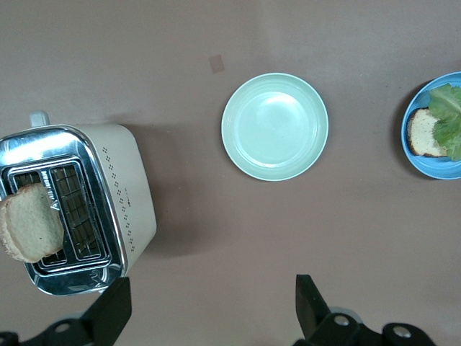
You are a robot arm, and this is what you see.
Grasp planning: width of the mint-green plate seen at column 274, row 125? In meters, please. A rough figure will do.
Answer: About 0.20 meters
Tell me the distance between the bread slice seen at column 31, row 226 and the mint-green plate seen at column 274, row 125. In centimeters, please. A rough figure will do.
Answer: About 42 centimeters
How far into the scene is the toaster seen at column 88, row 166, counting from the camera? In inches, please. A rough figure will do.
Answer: About 15 inches
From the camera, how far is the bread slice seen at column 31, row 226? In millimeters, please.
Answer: About 375 millimeters
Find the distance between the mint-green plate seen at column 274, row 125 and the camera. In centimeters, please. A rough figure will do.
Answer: About 53 centimeters
